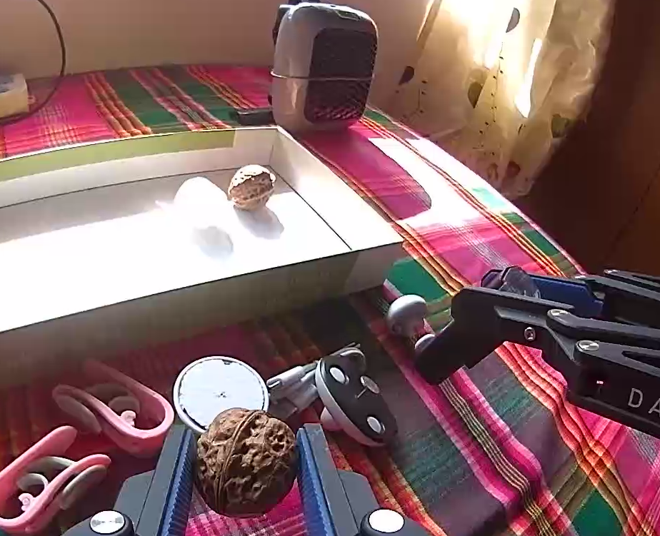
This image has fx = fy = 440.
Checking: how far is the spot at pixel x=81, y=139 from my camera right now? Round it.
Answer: approximately 13 in
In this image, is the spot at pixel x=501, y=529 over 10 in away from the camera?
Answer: no
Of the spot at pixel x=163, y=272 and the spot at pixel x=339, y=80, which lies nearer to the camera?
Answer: the spot at pixel x=163, y=272
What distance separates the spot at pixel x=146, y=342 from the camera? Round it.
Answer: approximately 7 in
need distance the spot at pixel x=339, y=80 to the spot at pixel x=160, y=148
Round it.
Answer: approximately 8 in
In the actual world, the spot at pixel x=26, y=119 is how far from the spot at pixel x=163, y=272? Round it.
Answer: approximately 11 in
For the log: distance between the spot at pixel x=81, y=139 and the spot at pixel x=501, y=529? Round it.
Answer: approximately 16 in
